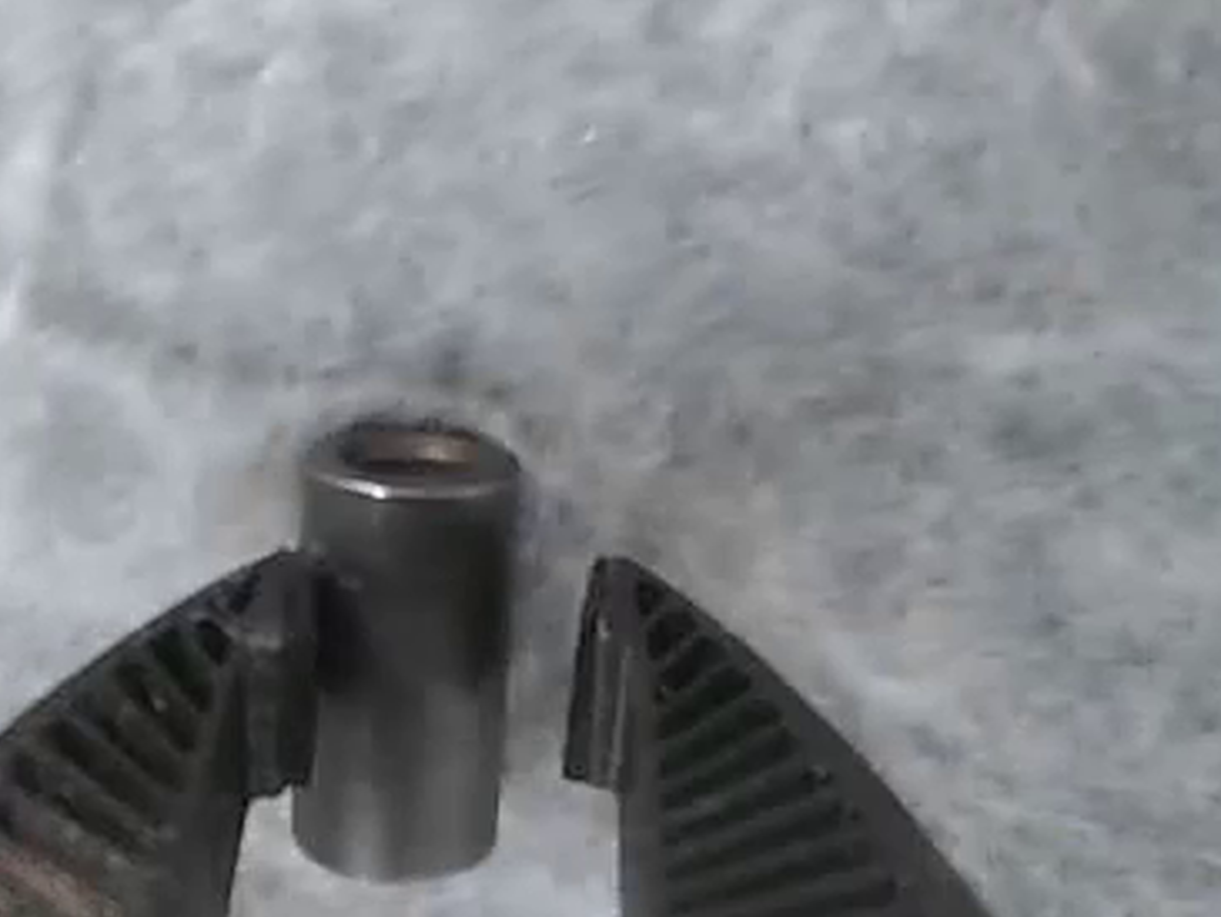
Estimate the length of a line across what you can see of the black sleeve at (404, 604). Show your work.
True size ~ 3.7 cm
Endpoints: (387, 877), (416, 419)
Size in pixels = sqrt((416 - 387)**2 + (877 - 419)**2) = 459 px
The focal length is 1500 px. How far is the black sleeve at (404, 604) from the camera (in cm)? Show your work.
Depth = focal length * true size / size in pixels = 1500 * 3.7 / 459 = 12.1 cm
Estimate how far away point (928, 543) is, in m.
0.132
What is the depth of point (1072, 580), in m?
0.132
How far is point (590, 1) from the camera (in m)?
0.122
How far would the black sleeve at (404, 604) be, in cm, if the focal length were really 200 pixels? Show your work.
Depth = focal length * true size / size in pixels = 200 * 3.7 / 459 = 1.6 cm
